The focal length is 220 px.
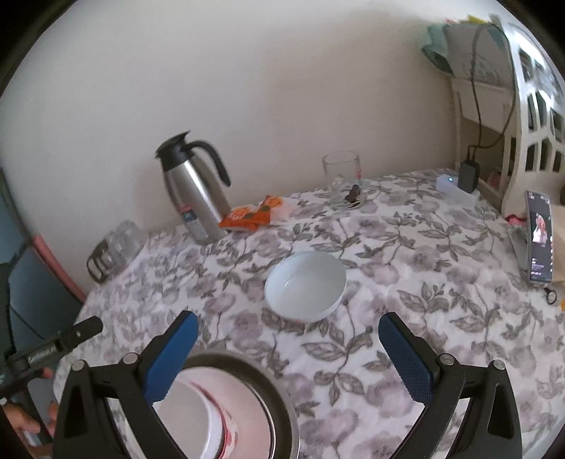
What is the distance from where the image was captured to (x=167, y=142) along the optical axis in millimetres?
390

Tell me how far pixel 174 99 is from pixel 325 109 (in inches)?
16.44

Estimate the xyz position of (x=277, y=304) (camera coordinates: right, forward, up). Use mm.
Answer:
(-14, 301, -79)

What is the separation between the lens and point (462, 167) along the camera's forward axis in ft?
1.080

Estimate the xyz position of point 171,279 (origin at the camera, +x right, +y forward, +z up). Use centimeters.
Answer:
(-27.7, 46.8, -7.4)

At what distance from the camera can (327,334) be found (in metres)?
0.279

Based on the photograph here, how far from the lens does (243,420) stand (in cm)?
19.9

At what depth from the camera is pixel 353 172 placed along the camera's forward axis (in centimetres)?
41.4

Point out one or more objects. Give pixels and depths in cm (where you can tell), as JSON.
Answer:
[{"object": "drinking glass", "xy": [344, 180]}, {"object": "steel pan", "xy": [268, 399], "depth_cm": 20.8}, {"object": "steel thermos jug", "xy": [192, 191], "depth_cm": 45.2}, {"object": "phone", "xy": [539, 237]}]

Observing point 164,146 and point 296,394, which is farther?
point 164,146

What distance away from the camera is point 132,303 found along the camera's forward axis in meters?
0.445

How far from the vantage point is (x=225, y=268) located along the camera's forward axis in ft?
1.448

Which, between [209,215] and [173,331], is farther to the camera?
[209,215]

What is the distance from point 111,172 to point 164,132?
29.0 centimetres

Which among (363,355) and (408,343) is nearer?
(408,343)

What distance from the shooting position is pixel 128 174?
22.59 inches

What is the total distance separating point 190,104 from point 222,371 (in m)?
0.621

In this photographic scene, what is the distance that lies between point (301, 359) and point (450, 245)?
32.0 centimetres
